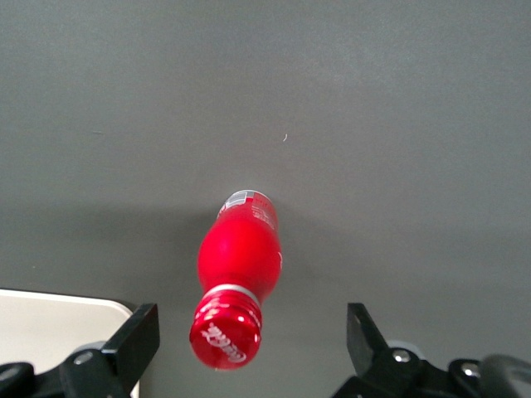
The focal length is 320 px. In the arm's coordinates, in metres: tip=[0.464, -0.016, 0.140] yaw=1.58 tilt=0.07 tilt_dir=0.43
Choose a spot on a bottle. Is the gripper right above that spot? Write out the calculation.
Bottle: at (238, 254)
Spot straight below the gripper: (249, 309)
Offset right in the picture: about -0.005 m
Offset up in the picture: about 0.023 m
Picture right, in the arm's axes = (cos(yaw), sin(yaw)) = (cos(1.58), sin(1.58)) = (-0.009, 1.000)
Picture up, in the arm's axes = (-sin(yaw), cos(yaw)) = (-1.000, -0.009)
Move = offset right * picture right + offset up * picture up = -0.005 * (-0.009, 1.000) + 0.023 * (-1.000, -0.009) = (-0.023, -0.005) m
Target = tip + move = (0.464, -0.016) + (-0.023, -0.005) = (0.441, -0.021) m
Length of the move = sqrt((-0.023)^2 + (-0.005)^2) = 0.024 m
Lined up (within 0.02 m)? 0.024 >= 0.02, so no
